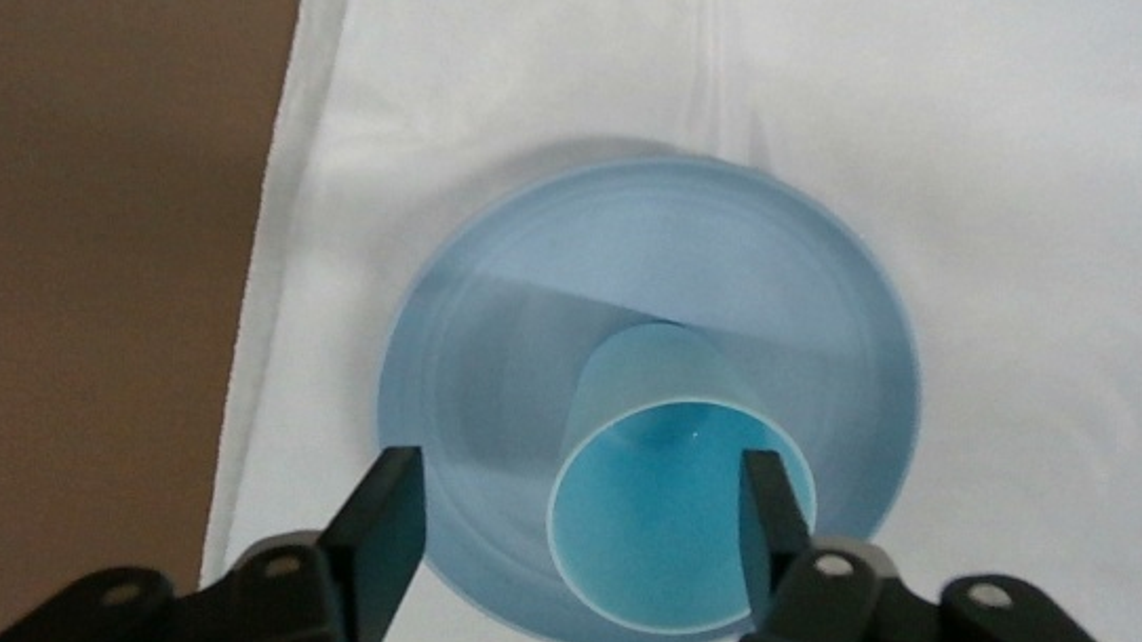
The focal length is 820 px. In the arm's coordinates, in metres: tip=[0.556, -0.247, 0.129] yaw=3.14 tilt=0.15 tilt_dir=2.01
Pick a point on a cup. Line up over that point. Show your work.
Cup: pixel (666, 508)
Spot straight below the gripper: (576, 300)
Gap right in the picture ≈ 0.028 m
Gap up in the picture ≈ -0.063 m
Picture right, in the arm's axes = (cos(yaw), sin(yaw)) = (cos(3.14), sin(3.14)) = (-1.000, 0.002)
Picture up, in the arm's axes = (-sin(yaw), cos(yaw)) = (-0.002, -1.000)
Move = gap right · picture right + gap up · picture up = 0.028 · (-1.000, 0.002) + (-0.063) · (-0.002, -1.000) = (-0.028, 0.063) m
New position = tip + move = (0.556, -0.247) + (-0.028, 0.063) = (0.528, -0.184) m
Distance to move = √((-0.028)² + 0.063²) = 0.069 m
Lined up before the move (within 0.02 m)? 0.069 ≥ 0.02, so no
